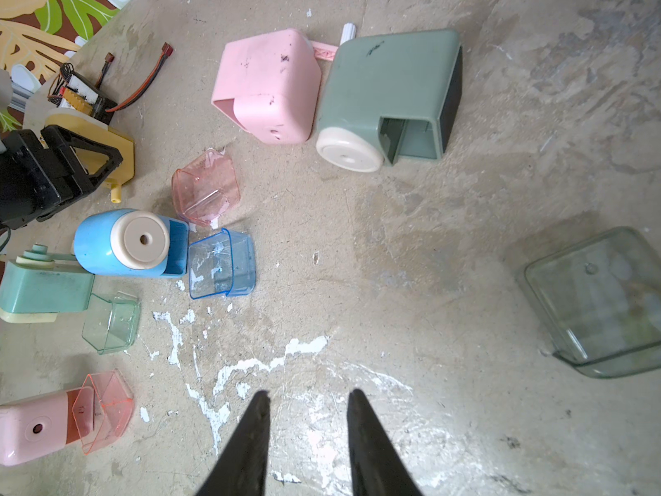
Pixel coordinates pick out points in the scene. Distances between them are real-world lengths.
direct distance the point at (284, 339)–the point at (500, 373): 15.2 centimeters.
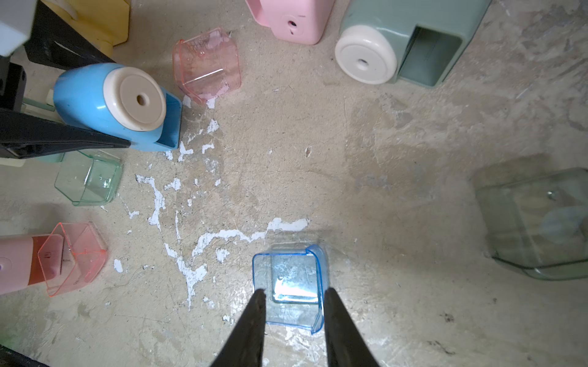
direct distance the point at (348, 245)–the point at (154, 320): 22.2 centimeters.
